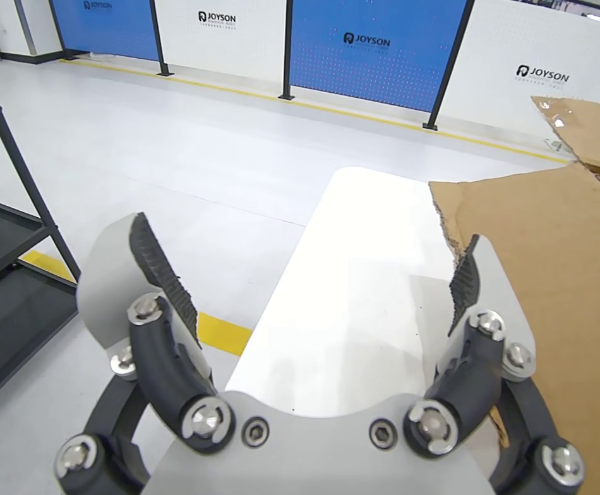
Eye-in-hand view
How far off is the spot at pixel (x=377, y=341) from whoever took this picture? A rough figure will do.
0.3 metres.

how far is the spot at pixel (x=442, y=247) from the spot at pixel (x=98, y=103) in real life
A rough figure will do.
3.0 metres.

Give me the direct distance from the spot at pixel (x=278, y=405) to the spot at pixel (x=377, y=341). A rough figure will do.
0.1 metres.

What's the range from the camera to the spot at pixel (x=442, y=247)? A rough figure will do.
0.4 metres.

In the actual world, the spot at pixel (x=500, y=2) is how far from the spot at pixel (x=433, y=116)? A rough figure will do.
1.0 metres.

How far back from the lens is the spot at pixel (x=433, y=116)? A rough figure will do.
2.6 metres.

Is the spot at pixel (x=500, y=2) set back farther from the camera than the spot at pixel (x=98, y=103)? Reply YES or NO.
NO.

